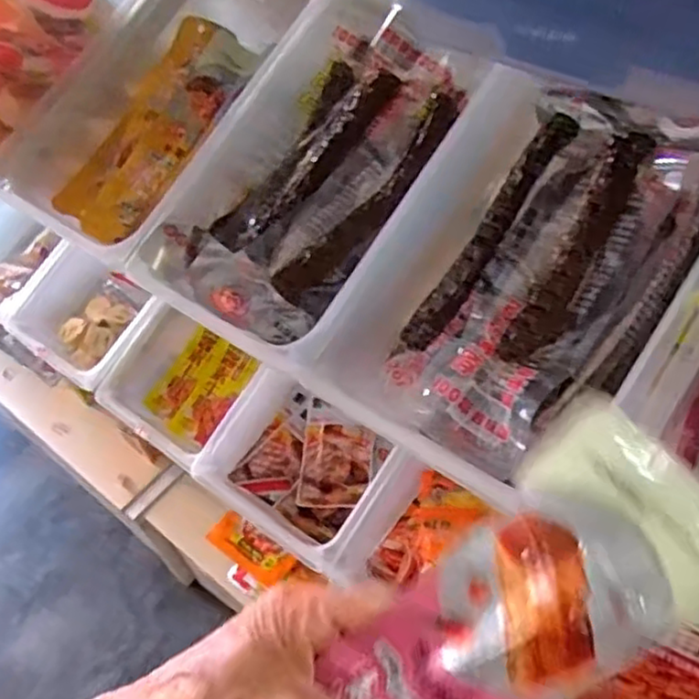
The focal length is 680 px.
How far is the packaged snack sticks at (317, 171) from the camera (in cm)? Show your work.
Edge pixels: (448, 54), (201, 305)
Real size ~ 27.6 cm
Size in pixels = sqrt((448 - 201)**2 + (305 - 54)**2) = 352 px
Distance = focal length * real size / size in pixels = 680 * 27.6 / 352 = 53.3 cm
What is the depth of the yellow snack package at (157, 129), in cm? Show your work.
Edge pixels: (230, 30), (82, 232)
Real size ~ 24.3 cm
Size in pixels = sqrt((230 - 82)**2 + (232 - 30)**2) = 250 px
Distance = focal length * real size / size in pixels = 680 * 24.3 / 250 = 66.1 cm
